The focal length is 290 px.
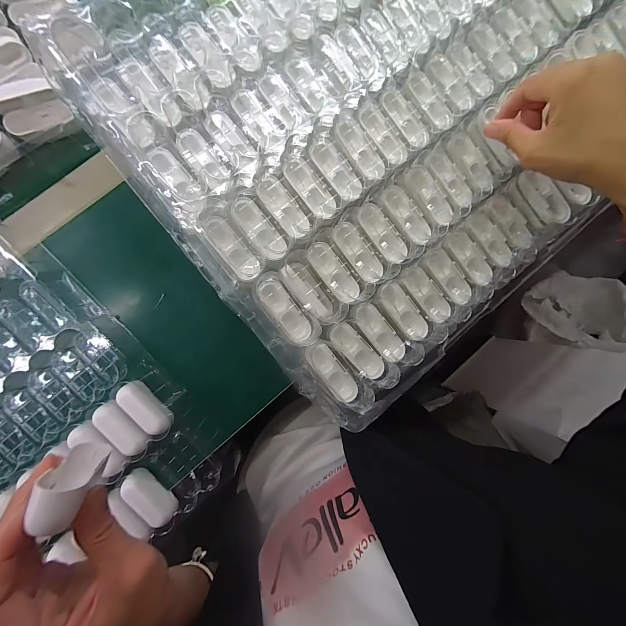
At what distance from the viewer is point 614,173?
0.204m

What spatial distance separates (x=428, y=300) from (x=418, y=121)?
0.180m

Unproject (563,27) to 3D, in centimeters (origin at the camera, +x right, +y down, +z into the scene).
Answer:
(26.4, -30.1, 30.2)

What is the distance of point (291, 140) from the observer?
10.66 inches

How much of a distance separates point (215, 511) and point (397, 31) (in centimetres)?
54.7

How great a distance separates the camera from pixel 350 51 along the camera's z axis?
0.898 feet

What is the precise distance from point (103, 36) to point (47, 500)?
0.314 metres

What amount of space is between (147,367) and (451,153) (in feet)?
1.319

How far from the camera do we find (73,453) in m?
0.186

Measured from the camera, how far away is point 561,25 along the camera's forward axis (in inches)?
11.91

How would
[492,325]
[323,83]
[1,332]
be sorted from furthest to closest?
[492,325], [1,332], [323,83]

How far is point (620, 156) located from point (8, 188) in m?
0.555

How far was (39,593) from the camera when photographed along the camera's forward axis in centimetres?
15.7

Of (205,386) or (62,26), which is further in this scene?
(205,386)

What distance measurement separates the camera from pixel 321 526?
24.9 centimetres

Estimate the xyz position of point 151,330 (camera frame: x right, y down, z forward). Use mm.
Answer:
(-185, 20, 328)

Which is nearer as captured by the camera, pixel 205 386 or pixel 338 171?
pixel 338 171

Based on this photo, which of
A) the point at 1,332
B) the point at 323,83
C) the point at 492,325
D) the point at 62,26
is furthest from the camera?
the point at 492,325

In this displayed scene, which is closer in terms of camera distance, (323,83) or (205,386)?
(323,83)

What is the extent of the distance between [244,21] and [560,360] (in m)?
0.957

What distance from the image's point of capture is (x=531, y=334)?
0.935 m

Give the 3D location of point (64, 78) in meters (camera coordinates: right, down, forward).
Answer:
(-0.178, -0.169, 0.206)

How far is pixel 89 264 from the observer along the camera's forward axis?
318 mm
